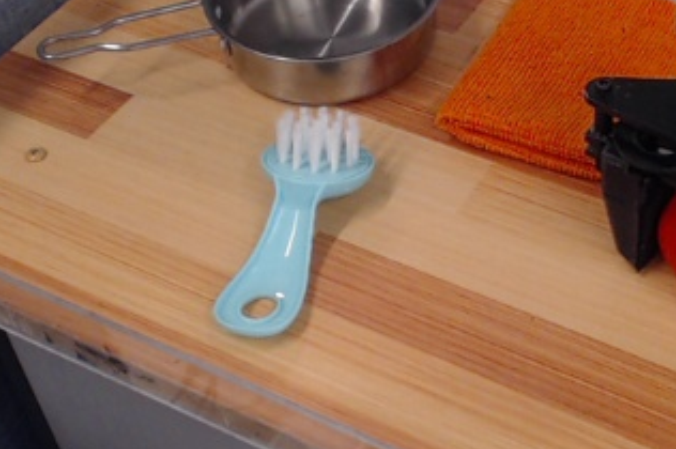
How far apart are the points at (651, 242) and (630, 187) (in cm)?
3.5
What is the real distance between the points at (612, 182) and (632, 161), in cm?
1.1
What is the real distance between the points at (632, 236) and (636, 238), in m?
0.002
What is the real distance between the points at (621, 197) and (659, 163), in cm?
1.7
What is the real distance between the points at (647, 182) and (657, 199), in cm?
2.0
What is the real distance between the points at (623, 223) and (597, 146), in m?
0.028
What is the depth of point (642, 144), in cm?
42.1
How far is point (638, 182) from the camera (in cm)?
42.0
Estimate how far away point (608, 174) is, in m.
0.425
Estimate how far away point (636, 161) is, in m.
0.420
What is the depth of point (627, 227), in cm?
43.8
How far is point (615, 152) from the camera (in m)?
0.422
